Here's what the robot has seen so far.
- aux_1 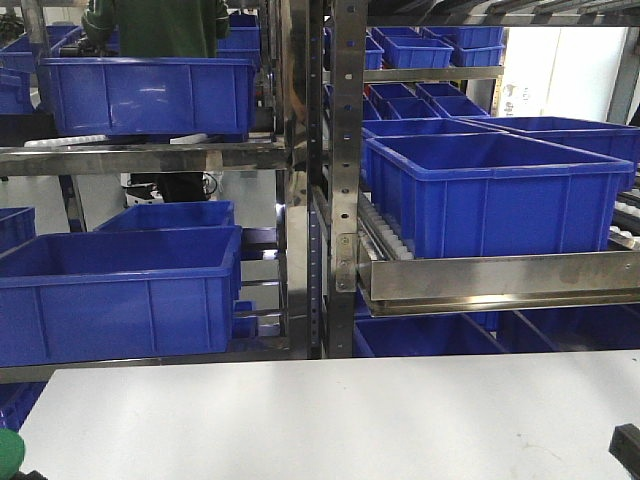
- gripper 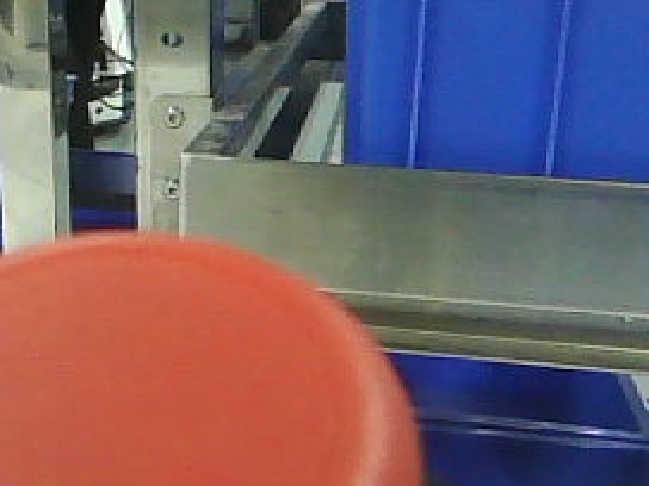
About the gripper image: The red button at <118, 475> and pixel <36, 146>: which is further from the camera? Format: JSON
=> {"estimate": "pixel <36, 146>"}
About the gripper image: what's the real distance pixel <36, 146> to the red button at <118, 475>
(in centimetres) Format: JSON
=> {"estimate_cm": 65.9}
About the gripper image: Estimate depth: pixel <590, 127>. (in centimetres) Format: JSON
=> {"estimate_cm": 59.9}
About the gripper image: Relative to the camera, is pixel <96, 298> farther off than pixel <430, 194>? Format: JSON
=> {"estimate": false}
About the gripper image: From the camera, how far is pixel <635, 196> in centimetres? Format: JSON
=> {"estimate_cm": 58.9}
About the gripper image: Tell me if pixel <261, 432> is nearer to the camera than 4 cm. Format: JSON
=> {"estimate": false}
